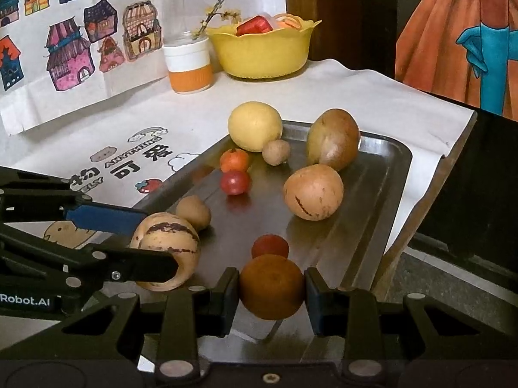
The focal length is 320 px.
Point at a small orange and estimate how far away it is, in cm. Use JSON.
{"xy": [272, 287], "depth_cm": 13.1}
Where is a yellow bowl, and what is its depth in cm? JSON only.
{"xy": [263, 47], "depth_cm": 49.5}
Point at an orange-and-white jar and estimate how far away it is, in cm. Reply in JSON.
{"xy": [187, 67], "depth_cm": 51.0}
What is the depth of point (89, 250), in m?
0.137
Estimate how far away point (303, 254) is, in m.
0.226
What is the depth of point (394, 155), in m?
0.317
